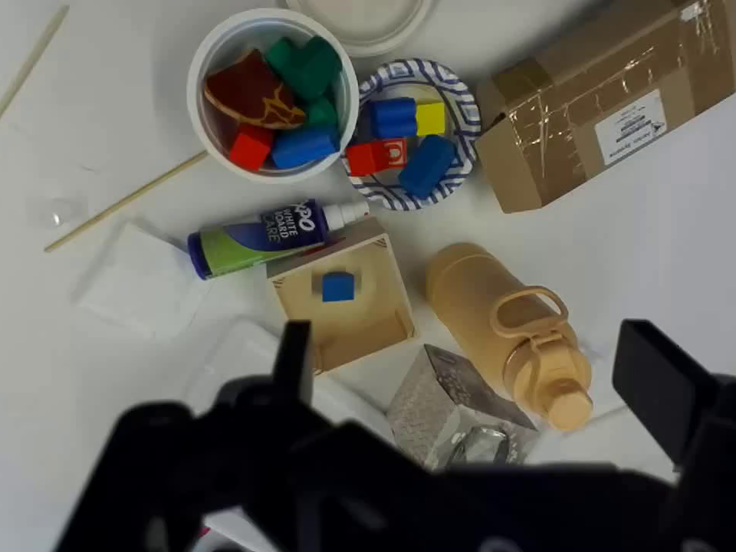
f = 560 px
The wooden box at <359, 326> sits deeper in the scene than the white bowl at <193, 96>, by 18.8 centimetres.
A string stretched from the white bowl at <193, 96> to the wooden box at <359, 326> would measure 32.5 centimetres.
The spot at <602, 54> appears at a camera distance of 57.0 centimetres.
